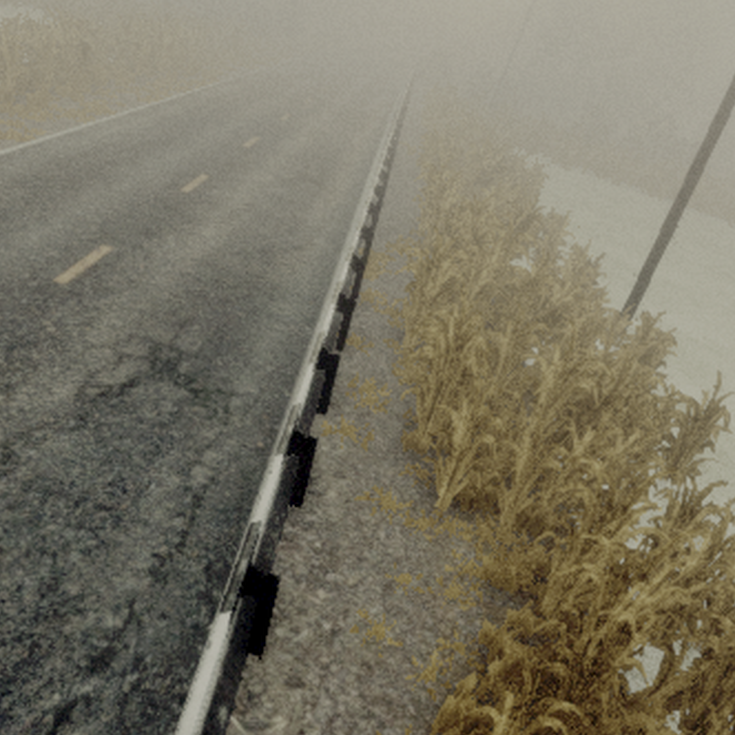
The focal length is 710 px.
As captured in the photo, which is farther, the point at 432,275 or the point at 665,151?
the point at 665,151

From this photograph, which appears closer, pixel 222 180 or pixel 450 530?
pixel 450 530

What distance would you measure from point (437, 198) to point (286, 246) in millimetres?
4698

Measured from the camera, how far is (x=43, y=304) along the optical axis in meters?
9.55

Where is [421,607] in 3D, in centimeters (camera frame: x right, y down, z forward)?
(53, 230, 661)

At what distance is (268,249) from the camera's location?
45.2 ft

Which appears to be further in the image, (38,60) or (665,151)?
(665,151)

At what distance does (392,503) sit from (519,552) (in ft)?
4.90

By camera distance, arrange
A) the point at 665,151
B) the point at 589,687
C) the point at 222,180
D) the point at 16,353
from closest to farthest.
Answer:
the point at 589,687
the point at 16,353
the point at 222,180
the point at 665,151

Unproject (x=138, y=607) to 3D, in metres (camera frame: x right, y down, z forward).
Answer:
(-1.81, 1.92, 5.64)

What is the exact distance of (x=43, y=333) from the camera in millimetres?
8907

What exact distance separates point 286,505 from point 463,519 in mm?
2067

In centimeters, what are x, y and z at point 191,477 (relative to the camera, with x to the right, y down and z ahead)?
(-176, 112, 723)

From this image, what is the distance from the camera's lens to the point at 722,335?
784 inches

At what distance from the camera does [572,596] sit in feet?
21.9

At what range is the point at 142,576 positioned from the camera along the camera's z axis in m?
5.92

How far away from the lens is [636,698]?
20.0ft

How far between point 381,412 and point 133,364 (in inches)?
128

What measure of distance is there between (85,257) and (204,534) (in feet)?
20.6

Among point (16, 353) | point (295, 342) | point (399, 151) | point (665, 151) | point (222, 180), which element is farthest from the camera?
point (665, 151)
